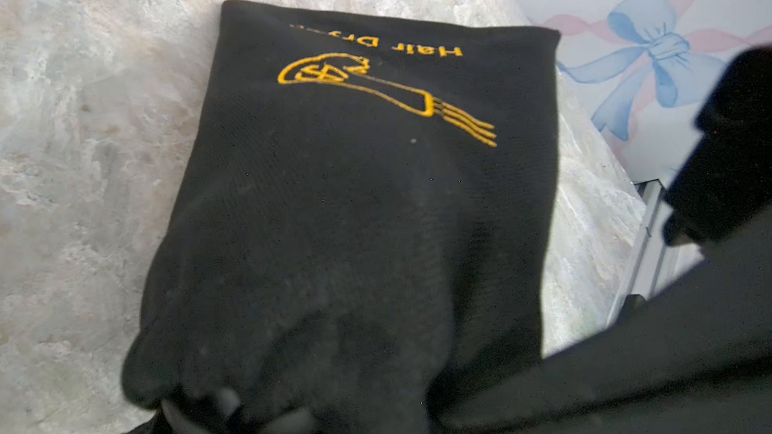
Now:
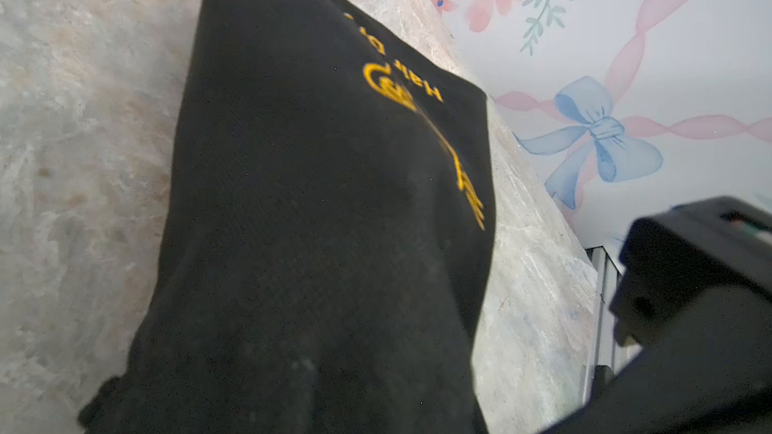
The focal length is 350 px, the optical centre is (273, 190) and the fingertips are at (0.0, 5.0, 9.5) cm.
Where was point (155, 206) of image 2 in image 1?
[175, 135]
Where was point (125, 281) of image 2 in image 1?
[153, 193]
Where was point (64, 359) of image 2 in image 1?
[110, 248]
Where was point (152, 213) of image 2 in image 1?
[173, 140]
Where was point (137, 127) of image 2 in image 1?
[157, 69]
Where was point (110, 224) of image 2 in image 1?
[139, 149]
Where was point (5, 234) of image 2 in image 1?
[61, 155]
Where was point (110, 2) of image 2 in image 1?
out of view
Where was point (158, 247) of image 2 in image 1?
[179, 168]
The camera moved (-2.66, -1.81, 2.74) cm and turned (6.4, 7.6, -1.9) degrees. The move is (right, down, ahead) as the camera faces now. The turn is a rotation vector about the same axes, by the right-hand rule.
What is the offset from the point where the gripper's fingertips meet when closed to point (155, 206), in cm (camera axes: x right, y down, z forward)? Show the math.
Same point in image 1: (175, 135)
Lens distortion: small, but non-square pixels can throw off triangulation
Estimated depth ≈ 17.7 cm
Right of the camera = (x − centre x) × depth ÷ focal length = (155 − 273) × 17.7 ÷ 350 = -6.0 cm
Down from the camera = (y − centre y) × depth ÷ focal length = (206 − 190) × 17.7 ÷ 350 = 0.8 cm
From the fingertips = (right, down, depth) − fingertips = (-6.0, 0.8, 17.7) − (0.0, 5.0, 9.5) = (-6.0, -4.2, 8.2) cm
Would closing now pinch that exact spot? no
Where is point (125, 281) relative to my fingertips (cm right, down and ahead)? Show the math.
Same point in image 1: (153, 193)
Lens distortion: small, but non-square pixels can throw off triangulation
Estimated depth ≈ 15.8 cm
Right of the camera ≈ -6.6 cm
Down from the camera ≈ 3.8 cm
From the fingertips = (right, down, depth) − fingertips = (-6.6, 3.8, 15.8) − (0.0, 5.0, 9.5) = (-6.6, -1.2, 6.3) cm
Would closing now pinch that exact spot? no
